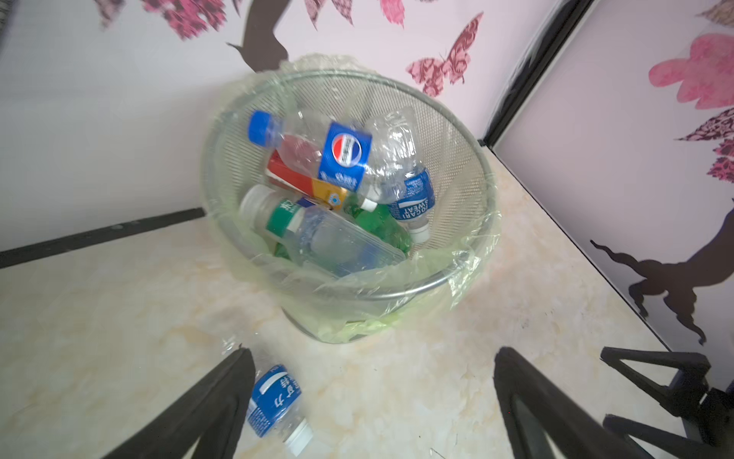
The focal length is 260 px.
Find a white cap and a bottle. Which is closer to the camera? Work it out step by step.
White cap: pixel (302, 435), depth ≈ 30.5 cm
Bottle: pixel (325, 150), depth ≈ 26.6 cm
Depths: 26.6 < 30.5
Closer to the camera: bottle
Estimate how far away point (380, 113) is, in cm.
33.6
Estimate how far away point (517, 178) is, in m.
0.780
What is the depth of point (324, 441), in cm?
34.0
